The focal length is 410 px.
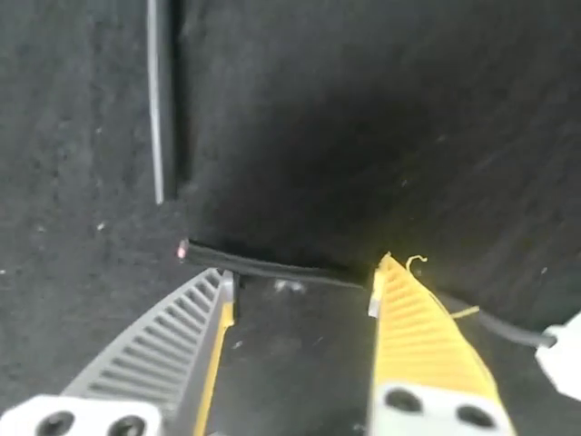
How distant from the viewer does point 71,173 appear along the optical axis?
4.07 inches

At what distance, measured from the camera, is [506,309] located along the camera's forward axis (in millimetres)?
141

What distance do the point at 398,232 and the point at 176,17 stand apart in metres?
0.08

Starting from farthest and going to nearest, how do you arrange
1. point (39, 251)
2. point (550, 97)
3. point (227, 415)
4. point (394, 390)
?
point (227, 415), point (39, 251), point (550, 97), point (394, 390)

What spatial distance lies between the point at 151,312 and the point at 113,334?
5.3 centimetres

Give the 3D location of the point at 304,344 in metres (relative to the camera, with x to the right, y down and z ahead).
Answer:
(0.009, 0.048, 0.149)

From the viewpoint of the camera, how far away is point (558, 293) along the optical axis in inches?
5.42

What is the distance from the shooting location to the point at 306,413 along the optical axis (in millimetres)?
178

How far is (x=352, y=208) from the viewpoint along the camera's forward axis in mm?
113

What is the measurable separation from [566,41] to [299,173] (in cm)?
6.5

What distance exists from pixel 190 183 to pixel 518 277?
4.17 inches

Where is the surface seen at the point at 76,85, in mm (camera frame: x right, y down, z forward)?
(-44, -27, 91)

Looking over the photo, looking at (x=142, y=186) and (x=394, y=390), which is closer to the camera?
(x=394, y=390)

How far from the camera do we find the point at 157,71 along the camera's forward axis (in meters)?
0.09

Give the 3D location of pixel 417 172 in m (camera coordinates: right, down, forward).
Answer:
(0.035, -0.010, 0.106)

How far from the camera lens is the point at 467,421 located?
7.3 centimetres

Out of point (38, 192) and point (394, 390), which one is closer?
point (394, 390)

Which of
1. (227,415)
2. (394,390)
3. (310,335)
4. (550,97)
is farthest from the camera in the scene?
(227,415)

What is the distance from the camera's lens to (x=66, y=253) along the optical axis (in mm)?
119

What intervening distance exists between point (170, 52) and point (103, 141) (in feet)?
0.09

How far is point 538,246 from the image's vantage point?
0.406 feet

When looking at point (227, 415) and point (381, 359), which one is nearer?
point (381, 359)
